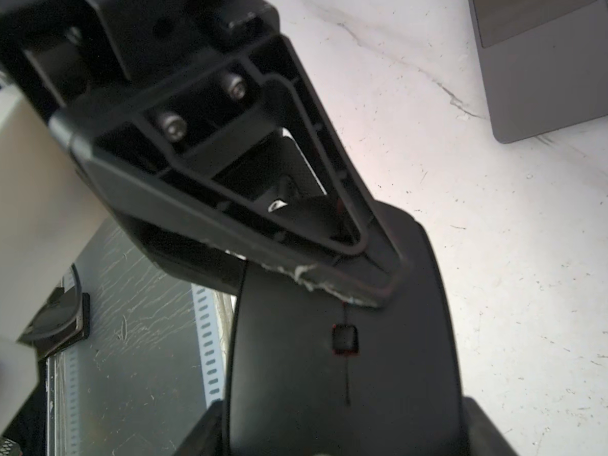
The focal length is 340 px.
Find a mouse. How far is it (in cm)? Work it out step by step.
Location: (346, 450)
Edge pixels: (228, 370), (458, 370)
Span in the image = 458 - 228 = 230 px
Actual span ≈ 5.4 cm
Depth = focal length * actual span / span in the image = 340 * 5.4 / 230 = 8.0 cm
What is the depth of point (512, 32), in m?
0.29
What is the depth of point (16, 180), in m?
0.09
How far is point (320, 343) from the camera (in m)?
0.08
